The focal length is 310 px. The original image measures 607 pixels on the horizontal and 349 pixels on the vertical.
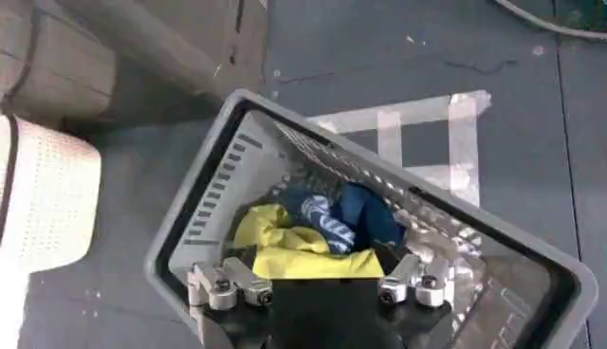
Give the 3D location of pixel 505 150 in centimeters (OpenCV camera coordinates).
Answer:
(31.2, -4.4, 48.3)

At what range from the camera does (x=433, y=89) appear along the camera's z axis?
54.1cm

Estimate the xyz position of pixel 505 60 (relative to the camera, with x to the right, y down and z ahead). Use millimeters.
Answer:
(325, -191, 500)

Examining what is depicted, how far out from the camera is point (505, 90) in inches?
19.49

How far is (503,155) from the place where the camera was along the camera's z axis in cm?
48.3

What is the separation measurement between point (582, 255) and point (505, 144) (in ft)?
0.596

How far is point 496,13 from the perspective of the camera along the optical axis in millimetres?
517

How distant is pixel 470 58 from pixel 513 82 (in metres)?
0.079

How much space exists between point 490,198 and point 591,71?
0.227 m

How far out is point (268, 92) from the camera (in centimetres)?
67.6

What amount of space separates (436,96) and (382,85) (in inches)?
3.88

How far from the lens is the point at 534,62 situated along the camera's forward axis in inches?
19.04

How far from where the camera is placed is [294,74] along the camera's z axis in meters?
0.664

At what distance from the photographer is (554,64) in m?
0.472

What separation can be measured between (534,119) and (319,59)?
0.397 m

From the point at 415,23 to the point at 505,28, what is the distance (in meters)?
0.145

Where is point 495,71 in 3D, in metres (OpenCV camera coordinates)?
(0.310, -0.174, 0.505)

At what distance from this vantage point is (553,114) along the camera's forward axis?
46.3cm
